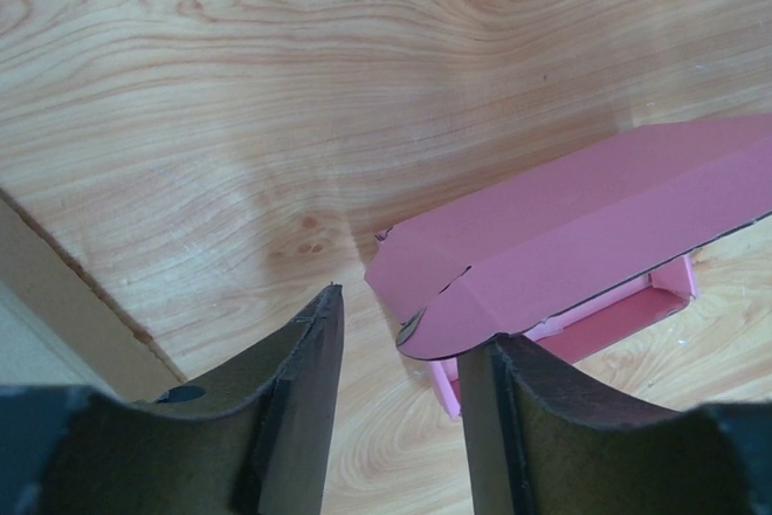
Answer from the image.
Q1. Under 10 millimetres from my fingertips to the pink paper box seen at (509,256)? Yes or no?
A1. No.

